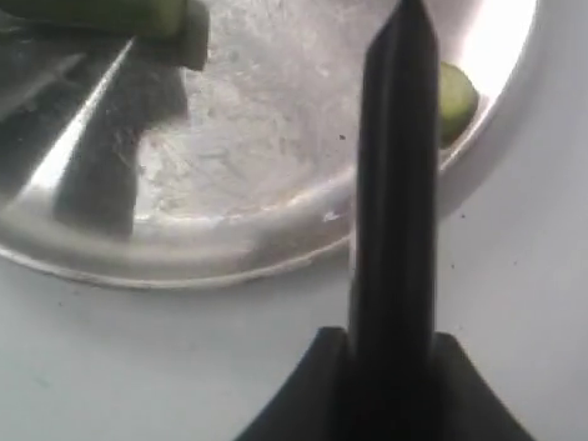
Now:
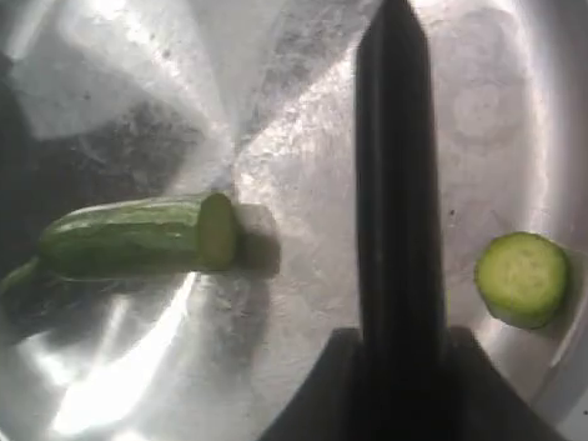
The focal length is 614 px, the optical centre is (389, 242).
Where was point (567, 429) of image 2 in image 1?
[448, 228]
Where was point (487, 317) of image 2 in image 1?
hidden
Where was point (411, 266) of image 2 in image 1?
moved
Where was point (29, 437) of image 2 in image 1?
out of view
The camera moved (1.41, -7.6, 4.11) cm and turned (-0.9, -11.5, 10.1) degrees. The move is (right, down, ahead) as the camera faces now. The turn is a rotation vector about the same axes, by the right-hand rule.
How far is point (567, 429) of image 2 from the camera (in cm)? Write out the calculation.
Same point in image 1: (448, 228)
Lens distortion: small
Corrected for the turn = (448, 228) rotated by (0.9, 11.5, -10.1) degrees = (572, 196)
Shift in y = 196 - 429 = -233 px
Pixels from centre = 196 - 242 = -46 px
Depth = (focal length · move down - pixels from centre · move ahead) / shift = (614 · (-7.6) - (-46) · 4.11) / (-233) = (-4666.4 - (-189.06)) / (-233) = -4477.34 / (-233) = 19.2 cm
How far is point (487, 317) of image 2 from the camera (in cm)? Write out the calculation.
Same point in image 1: hidden, so can't triangulate
Depth ≈ 20.0 cm
